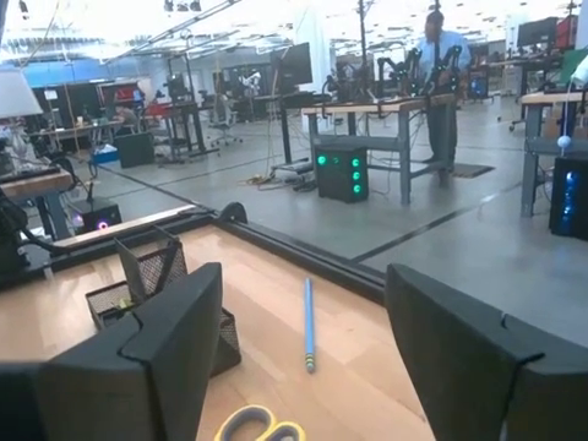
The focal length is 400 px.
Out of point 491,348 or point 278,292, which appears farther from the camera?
point 278,292

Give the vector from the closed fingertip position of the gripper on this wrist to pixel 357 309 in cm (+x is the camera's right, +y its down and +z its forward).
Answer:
(6.8, 8.5, 35.5)

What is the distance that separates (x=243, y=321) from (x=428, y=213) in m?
2.91

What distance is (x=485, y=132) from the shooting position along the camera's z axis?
5.34m

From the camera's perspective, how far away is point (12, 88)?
1.70m

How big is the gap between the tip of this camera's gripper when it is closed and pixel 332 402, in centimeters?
26.4

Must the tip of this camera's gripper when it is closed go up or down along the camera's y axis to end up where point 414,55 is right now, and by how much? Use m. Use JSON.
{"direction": "up", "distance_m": 1.355}

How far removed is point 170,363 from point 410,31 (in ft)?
15.89

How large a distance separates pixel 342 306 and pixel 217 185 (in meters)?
4.21

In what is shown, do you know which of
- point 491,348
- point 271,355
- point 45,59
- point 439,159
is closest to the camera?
point 491,348

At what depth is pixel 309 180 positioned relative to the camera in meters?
4.20

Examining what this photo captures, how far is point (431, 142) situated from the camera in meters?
3.69

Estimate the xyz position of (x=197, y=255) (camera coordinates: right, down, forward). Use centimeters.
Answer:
(-16.5, 5.9, 66.9)

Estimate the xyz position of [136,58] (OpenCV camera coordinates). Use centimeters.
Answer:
(-194.9, -200.8, 476.9)

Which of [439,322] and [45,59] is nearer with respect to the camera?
[439,322]

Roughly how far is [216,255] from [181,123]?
4.86 metres

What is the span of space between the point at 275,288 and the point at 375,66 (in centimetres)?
320.9

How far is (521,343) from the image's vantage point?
0.219 ft

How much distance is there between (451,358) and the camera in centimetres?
7.9

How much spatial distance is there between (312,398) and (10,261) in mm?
568

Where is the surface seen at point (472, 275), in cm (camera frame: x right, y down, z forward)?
(97.0, 29.8, 221.5)

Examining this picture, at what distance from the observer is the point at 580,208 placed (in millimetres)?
2479

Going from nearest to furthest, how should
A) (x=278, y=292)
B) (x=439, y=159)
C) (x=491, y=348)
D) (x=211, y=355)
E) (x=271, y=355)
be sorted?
(x=491, y=348) < (x=211, y=355) < (x=271, y=355) < (x=278, y=292) < (x=439, y=159)

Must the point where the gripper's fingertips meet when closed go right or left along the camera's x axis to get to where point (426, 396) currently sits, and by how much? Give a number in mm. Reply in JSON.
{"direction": "right", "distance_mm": 25}

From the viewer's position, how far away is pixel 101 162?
494.2 centimetres

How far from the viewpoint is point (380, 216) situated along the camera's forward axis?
3.20 m

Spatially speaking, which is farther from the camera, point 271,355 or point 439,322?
point 271,355
